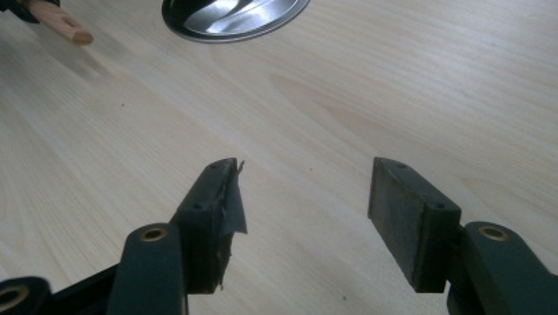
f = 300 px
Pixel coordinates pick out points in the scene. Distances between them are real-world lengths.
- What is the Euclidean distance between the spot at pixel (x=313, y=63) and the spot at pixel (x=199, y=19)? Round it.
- ~12 cm
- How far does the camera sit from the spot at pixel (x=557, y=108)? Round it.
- ~18 cm
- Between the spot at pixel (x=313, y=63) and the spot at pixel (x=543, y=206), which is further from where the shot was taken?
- the spot at pixel (x=313, y=63)
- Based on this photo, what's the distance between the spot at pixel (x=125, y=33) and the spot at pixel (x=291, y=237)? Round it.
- ~25 cm
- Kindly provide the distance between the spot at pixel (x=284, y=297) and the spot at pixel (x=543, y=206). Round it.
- ~14 cm
